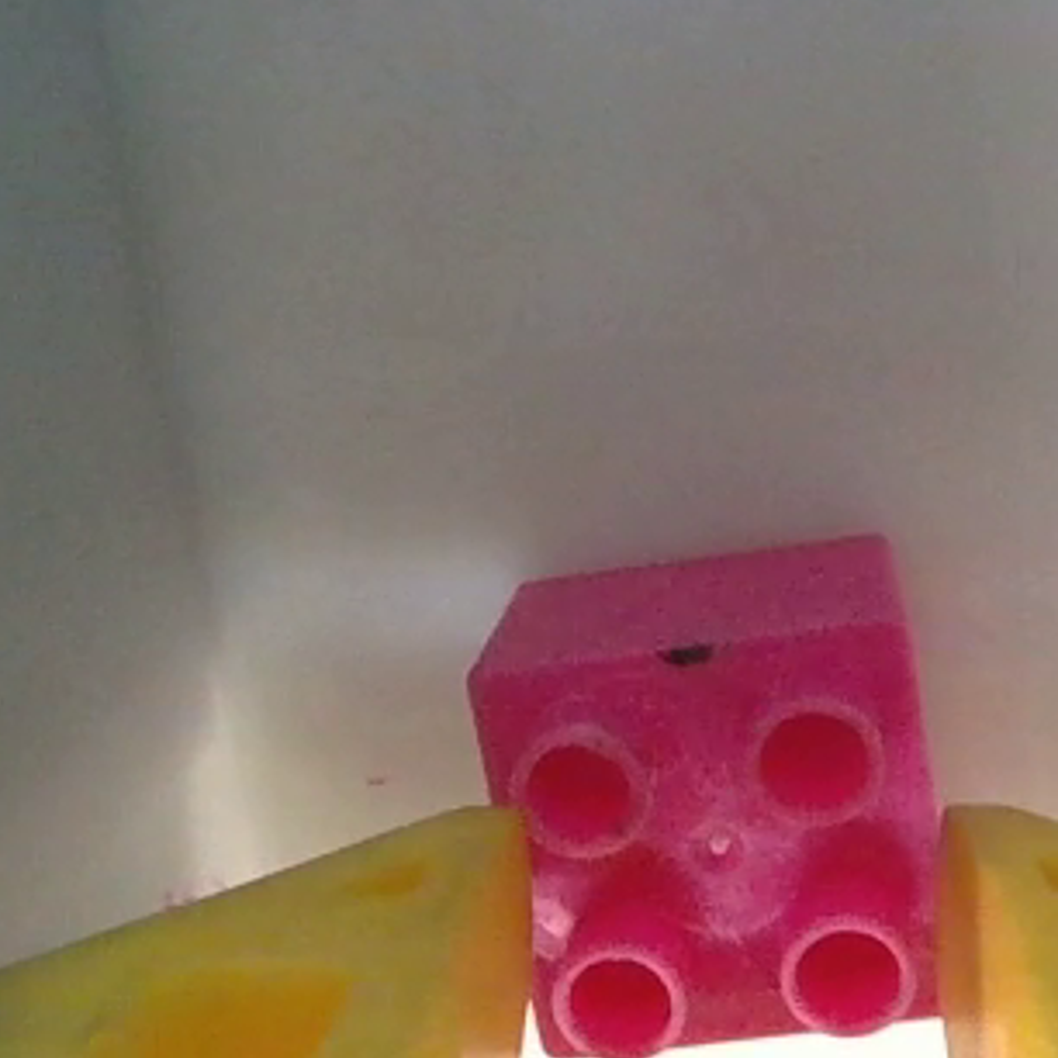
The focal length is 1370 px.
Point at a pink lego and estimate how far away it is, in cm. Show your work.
Position in the image: (713, 779)
Endpoints: (677, 564), (747, 1040)
Span in pixels = √((747 - 677)² + (1040 - 564)²) = 481 px
Physical span ≈ 3.5 cm
Depth = focal length × physical span / span in pixels = 1370 × 3.5 / 481 = 10.0 cm
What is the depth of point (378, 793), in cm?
11.9
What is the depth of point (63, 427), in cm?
9.6
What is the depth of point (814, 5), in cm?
10.6
